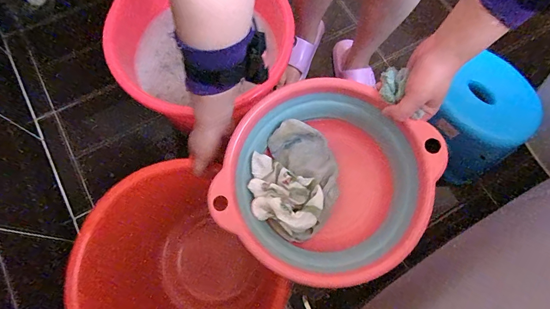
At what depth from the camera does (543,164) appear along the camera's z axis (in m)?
0.762

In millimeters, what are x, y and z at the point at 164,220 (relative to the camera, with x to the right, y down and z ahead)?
(-188, 113, 570)

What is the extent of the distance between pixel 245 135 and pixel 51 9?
959 millimetres

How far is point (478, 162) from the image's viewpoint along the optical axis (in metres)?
0.779

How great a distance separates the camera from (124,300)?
1.727 feet

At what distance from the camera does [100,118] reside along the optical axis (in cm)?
92.1

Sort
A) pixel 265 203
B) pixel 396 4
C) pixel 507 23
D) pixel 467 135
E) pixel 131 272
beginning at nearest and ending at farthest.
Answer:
1. pixel 507 23
2. pixel 265 203
3. pixel 131 272
4. pixel 396 4
5. pixel 467 135

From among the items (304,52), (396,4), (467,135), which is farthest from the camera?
(304,52)

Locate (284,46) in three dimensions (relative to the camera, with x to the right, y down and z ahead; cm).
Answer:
(1.9, -20.7, 64.1)

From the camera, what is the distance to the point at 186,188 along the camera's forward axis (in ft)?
1.898

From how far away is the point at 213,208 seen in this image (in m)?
0.436

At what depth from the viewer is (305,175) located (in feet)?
1.623

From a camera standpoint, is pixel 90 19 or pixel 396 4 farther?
pixel 90 19

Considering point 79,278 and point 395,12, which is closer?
point 79,278

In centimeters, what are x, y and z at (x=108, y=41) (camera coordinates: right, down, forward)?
(-30.2, -20.5, 60.5)

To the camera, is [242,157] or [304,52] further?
[304,52]

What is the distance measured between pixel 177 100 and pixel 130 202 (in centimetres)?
24.0

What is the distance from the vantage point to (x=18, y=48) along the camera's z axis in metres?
0.969

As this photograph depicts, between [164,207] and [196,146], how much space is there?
0.136 meters

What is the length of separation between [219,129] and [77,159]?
1.864 feet

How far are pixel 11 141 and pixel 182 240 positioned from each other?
0.547m

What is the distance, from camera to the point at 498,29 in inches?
14.02

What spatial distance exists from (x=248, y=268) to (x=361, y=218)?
0.203 m
